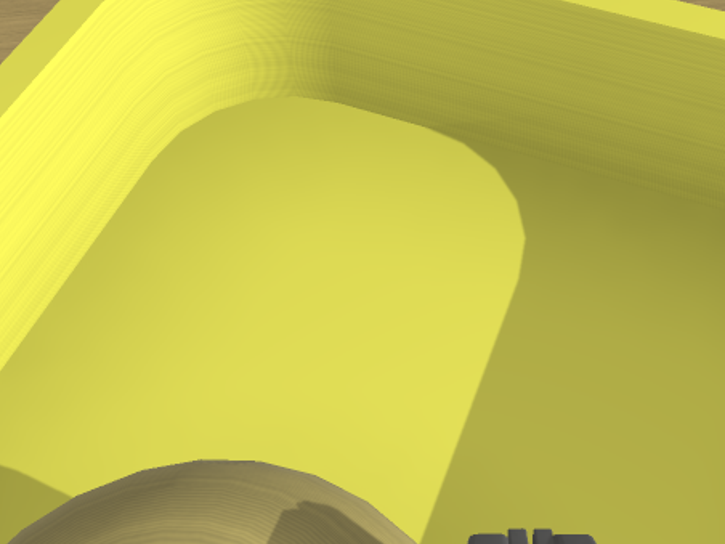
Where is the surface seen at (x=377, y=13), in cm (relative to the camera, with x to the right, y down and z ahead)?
(0.3, -5.2, 18.3)

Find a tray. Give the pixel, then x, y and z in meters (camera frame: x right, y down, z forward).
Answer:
(422, 272), at (0.012, 0.000, 0.182)

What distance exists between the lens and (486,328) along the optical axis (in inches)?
6.86

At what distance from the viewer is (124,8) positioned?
0.565 ft

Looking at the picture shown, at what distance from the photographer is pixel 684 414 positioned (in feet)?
0.534

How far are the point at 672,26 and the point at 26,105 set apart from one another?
111 millimetres

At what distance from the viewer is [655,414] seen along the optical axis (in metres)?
0.163

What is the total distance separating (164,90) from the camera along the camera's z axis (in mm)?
194

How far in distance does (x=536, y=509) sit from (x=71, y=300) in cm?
9.5

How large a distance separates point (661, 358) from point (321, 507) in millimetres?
93

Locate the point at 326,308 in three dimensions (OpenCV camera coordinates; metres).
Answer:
(-0.007, 0.007, 0.178)

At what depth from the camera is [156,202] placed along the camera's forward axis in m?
0.194

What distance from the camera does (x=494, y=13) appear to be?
172mm

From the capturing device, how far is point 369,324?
0.176 metres

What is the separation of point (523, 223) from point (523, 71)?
0.101ft
